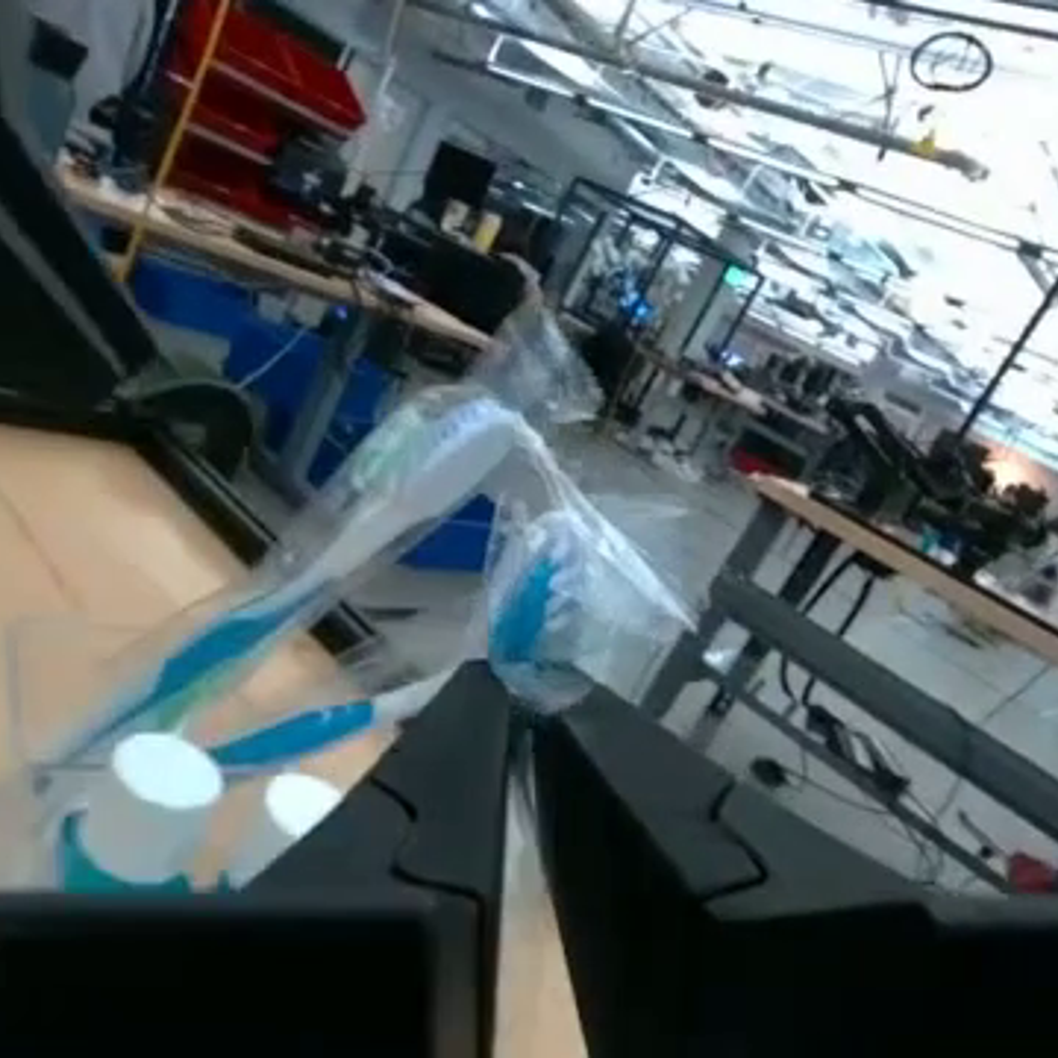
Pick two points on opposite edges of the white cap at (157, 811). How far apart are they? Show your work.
True span: about 2.4 cm
Edges: (91, 785), (203, 830)
Span in pixels = sqrt((203 - 91)^2 + (830 - 785)^2) = 121 px
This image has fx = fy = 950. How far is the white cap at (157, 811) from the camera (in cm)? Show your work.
Depth = focal length * true span / span in pixels = 950 * 2.4 / 121 = 18.8 cm
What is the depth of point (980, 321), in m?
4.946
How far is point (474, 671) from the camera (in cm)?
10.0
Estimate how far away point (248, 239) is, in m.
2.415
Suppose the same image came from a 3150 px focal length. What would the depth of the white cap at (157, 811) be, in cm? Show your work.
Depth = focal length * true span / span in pixels = 3150 * 2.4 / 121 = 62.5 cm
